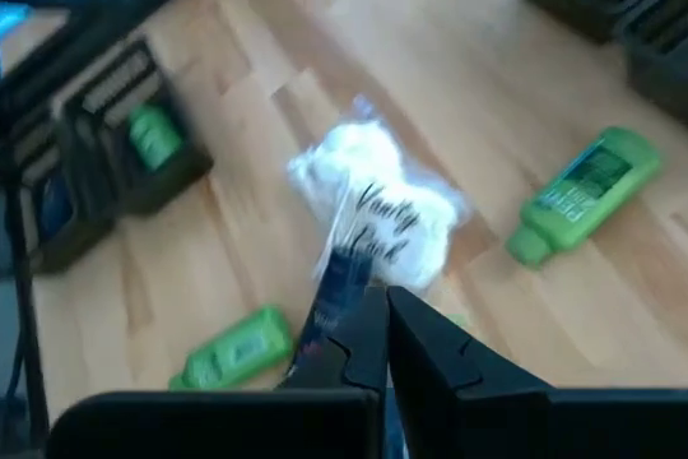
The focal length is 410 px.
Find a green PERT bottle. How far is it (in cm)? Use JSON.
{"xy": [617, 165], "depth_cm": 23.8}
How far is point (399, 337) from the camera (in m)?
0.084
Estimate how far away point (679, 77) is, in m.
0.215
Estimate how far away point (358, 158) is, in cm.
29.3
